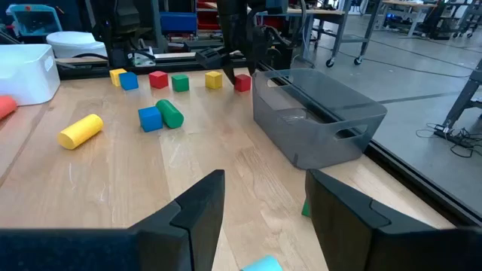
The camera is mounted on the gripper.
find the forward offset of the yellow cylinder located at x=79, y=132 from the fingertips along the gripper's pointing direction
Answer:
0.240 meters
How far apart sideways are the gripper tips and the green cylinder located at x=173, y=117, and in what direction?
Answer:
Left: 0.126 meters
Please report the left/right offset of the yellow cylinder located at x=79, y=132 from the gripper.
Answer:
Left: 0.251 meters
How far left/right must the TCP travel to sit in line with the grey bin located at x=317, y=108?
Answer:
Right: 0.137 meters
Along the direction of approach, how far does the green cylinder located at x=173, y=117 lie ahead of the tips?
Answer:
0.299 meters
Is the blue cube located at x=149, y=114 positioned to the left or right of the gripper in this frame?
Answer:
Left
